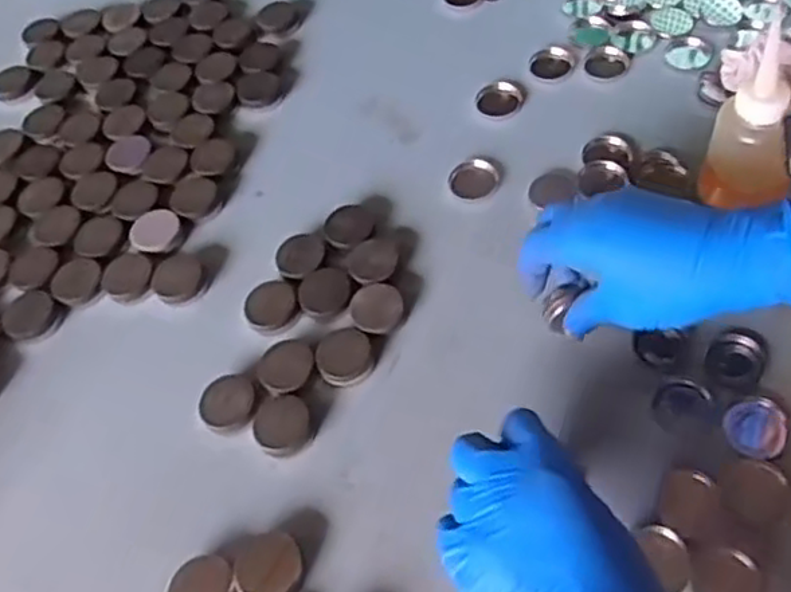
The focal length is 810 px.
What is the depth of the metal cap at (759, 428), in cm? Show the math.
Edge pixels: (721, 427), (788, 427)
Actual size ≈ 3.6 cm
Size in the image = 788 - 721 = 67 px
Depth = focal length · actual size / size in the image = 810 · 3.6 / 67 = 43.5 cm
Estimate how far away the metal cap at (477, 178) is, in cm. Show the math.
Edge pixels: (447, 178), (502, 178)
Actual size ≈ 3.8 cm
Size in the image = 502 - 447 = 55 px
Depth = focal length · actual size / size in the image = 810 · 3.8 / 55 = 56.0 cm
